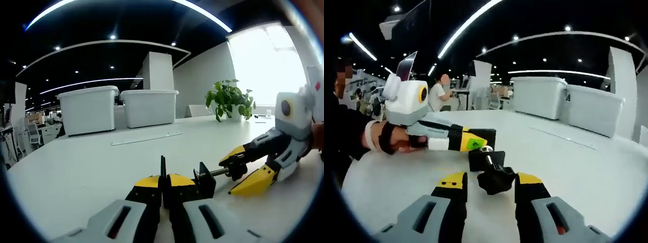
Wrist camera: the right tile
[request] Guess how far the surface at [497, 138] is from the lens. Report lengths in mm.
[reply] 281
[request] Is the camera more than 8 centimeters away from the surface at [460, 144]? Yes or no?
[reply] Yes.
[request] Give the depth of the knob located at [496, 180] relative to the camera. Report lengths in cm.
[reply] 8.6
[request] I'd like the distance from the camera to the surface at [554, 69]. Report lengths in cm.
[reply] 357.4
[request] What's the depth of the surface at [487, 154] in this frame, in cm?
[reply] 14.3
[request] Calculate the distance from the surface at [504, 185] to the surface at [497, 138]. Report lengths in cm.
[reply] 19.6
